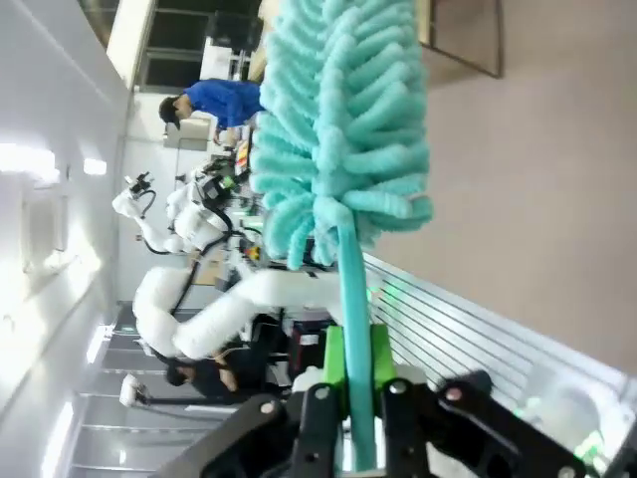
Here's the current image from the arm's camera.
The distance from the camera to the spot at pixel x=29, y=191 is 2.25 metres.
From the lens, the spot at pixel x=44, y=284 is about 2.62 metres away.
The vector from the spot at pixel x=29, y=191 to the spot at pixel x=138, y=430 has a length of 2.56 metres.
